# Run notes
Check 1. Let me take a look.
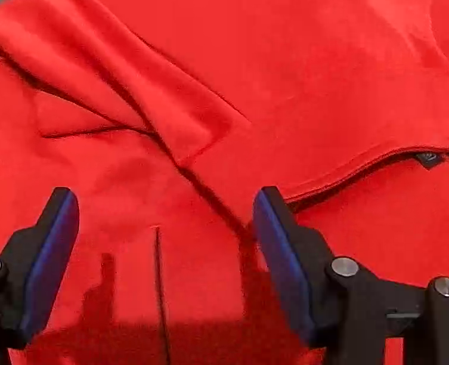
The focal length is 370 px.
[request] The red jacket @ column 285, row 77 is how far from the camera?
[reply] Maybe 201 mm.
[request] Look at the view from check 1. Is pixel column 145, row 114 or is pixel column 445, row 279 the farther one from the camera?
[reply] Pixel column 145, row 114 is deeper.
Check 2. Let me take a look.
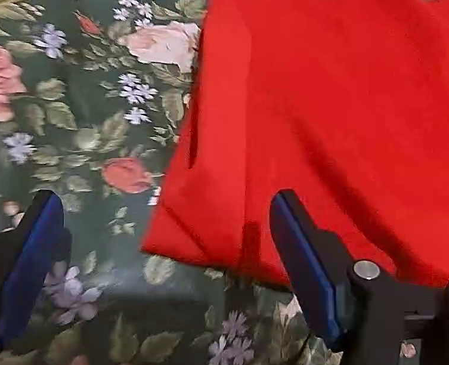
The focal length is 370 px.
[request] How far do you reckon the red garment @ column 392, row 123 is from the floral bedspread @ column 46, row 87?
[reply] ~190 mm
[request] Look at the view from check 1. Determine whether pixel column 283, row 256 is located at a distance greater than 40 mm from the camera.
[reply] yes
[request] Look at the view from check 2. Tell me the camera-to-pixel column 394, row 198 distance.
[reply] It's about 176 mm away.
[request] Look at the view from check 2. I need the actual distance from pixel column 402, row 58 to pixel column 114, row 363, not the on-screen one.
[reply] I get 239 mm.
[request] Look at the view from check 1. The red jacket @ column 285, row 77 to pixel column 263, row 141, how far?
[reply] ~47 mm
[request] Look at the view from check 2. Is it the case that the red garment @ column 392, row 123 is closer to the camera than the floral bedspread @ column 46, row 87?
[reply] no
